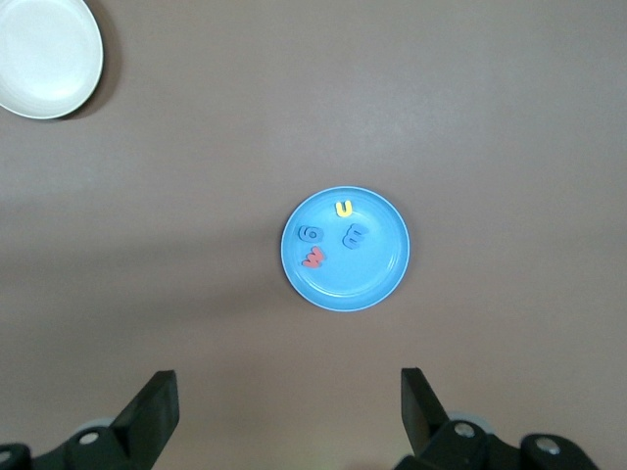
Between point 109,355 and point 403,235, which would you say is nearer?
point 403,235

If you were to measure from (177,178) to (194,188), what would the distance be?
0.03 meters

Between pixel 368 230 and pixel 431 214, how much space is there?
0.10m

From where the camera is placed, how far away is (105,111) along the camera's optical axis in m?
0.57

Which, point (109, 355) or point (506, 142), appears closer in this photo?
point (506, 142)

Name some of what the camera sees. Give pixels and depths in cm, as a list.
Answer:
- cream plate [45,53]: 55.7 cm
- blue plate [374,276]: 60.5 cm

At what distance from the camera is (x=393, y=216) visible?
1.908ft

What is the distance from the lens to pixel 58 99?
0.57 meters

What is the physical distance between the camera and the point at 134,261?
0.61 metres

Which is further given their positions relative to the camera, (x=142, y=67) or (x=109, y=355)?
(x=109, y=355)

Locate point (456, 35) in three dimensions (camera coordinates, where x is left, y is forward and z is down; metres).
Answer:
(-0.205, 0.549, -0.293)

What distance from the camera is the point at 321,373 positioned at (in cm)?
64.4

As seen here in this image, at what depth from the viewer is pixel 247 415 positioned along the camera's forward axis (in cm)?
66.0

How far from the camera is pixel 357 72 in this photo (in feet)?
1.84

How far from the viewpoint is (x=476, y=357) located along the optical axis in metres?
0.63

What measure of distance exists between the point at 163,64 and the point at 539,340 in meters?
0.74

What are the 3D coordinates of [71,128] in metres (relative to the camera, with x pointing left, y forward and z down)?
(0.378, 0.580, -0.167)

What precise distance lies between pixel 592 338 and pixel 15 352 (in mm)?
978
